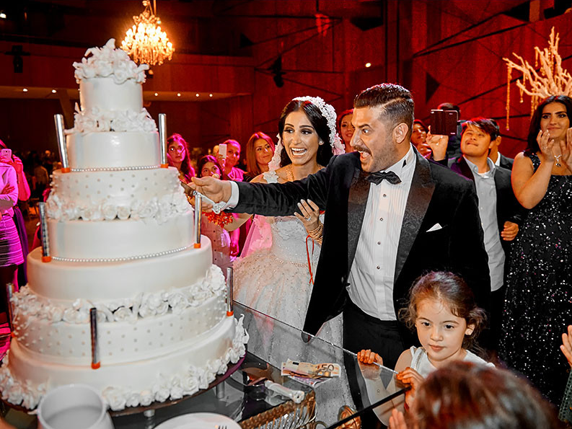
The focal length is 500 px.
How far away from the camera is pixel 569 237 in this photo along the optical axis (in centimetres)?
307

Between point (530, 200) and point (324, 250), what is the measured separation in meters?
1.48

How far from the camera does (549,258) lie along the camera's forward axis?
3.08m

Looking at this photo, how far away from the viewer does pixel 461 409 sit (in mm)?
960

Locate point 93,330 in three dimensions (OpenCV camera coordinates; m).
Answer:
(-0.62, 0.37, 1.59)

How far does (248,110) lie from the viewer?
1479 centimetres

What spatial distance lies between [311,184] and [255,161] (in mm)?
2509

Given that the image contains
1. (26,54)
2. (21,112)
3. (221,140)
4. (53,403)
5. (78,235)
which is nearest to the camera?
(53,403)

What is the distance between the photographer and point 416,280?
7.70 feet

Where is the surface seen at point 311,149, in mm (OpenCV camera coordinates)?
(173, -432, 3306)

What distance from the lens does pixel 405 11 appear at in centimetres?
937

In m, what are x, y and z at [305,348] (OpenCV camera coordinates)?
(0.09, 0.60, 2.23)

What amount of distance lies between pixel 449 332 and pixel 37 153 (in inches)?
549

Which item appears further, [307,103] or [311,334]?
[307,103]

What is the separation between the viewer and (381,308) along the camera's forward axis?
248 cm

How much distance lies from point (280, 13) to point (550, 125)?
1070cm

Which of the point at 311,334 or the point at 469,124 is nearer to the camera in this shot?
the point at 311,334

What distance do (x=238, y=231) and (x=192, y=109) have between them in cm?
1149

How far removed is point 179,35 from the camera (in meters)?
14.0

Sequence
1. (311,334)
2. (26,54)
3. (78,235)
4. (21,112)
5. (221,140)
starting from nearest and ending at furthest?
(78,235) → (311,334) → (26,54) → (21,112) → (221,140)

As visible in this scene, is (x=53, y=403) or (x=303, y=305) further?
(x=303, y=305)

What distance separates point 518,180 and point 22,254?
4.20 metres

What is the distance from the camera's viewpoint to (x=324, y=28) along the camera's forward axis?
11.6 meters
